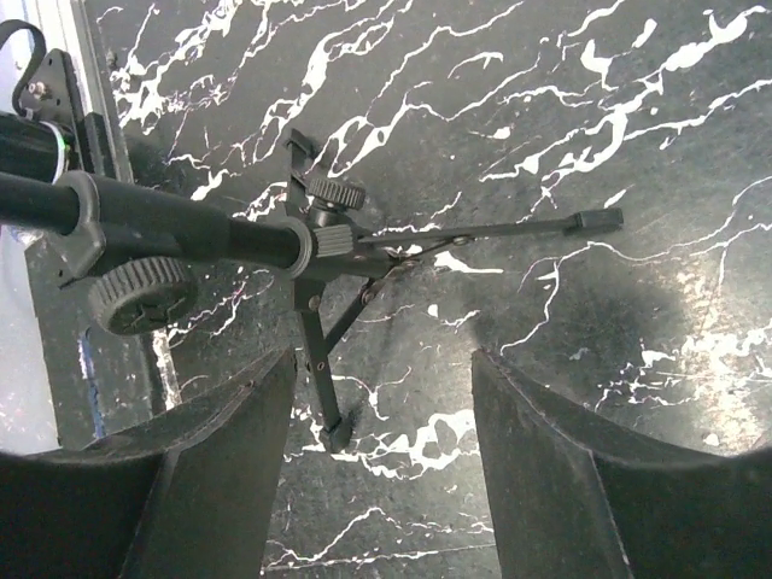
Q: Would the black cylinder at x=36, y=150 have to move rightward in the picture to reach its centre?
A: yes
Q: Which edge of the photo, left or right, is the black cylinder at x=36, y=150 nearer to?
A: left
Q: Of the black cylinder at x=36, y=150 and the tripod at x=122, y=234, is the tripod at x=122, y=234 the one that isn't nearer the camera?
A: no
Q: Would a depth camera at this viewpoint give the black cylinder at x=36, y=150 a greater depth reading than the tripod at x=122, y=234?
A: yes
